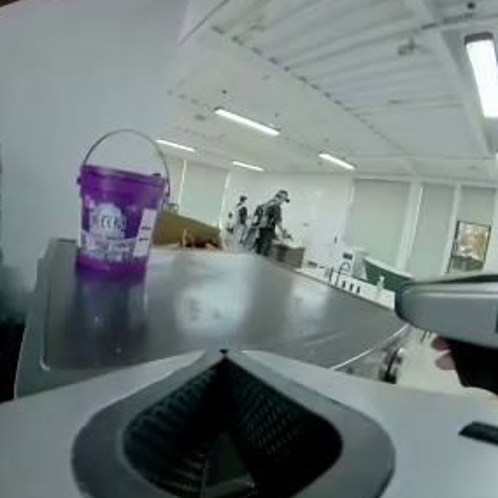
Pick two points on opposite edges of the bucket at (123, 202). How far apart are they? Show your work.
Real span ≈ 13.3 cm
Edge pixels: (82, 193), (159, 209)
Span in pixels = √((159 - 82)² + (209 - 193)²) = 79 px
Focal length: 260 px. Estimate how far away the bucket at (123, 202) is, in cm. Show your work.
Distance from the camera = focal length × real span / span in pixels = 260 × 13.3 / 79 = 43.8 cm
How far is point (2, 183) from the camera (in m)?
1.107
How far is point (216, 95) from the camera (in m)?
3.736
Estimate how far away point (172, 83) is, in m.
3.556
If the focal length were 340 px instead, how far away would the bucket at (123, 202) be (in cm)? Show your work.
Distance from the camera = focal length × real span / span in pixels = 340 × 13.3 / 79 = 57.2 cm
